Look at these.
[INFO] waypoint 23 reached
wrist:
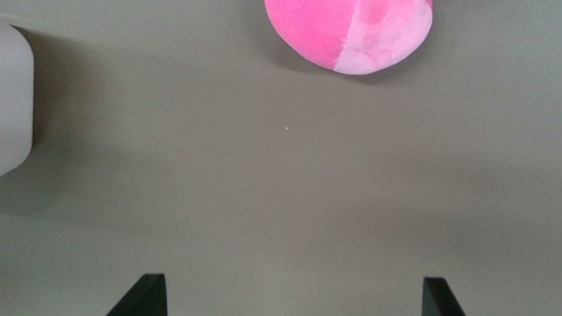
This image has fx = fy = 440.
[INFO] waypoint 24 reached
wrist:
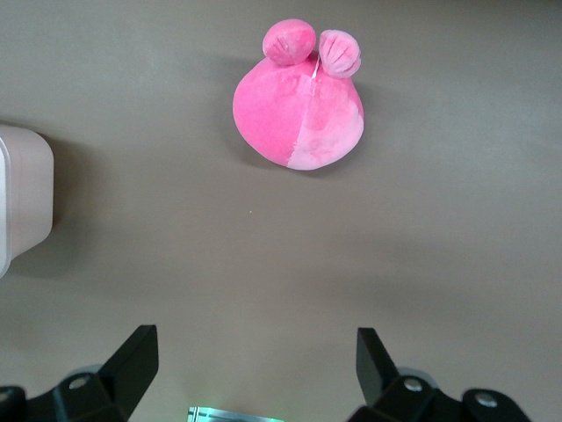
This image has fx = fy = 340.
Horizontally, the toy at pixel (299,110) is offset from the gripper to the right.
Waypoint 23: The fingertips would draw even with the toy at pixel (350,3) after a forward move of 11 inches.
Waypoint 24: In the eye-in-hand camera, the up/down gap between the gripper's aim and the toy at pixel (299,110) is 6 inches up.
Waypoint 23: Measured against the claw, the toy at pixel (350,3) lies right.
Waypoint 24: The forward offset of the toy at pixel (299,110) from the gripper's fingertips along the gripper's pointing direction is 11 inches.
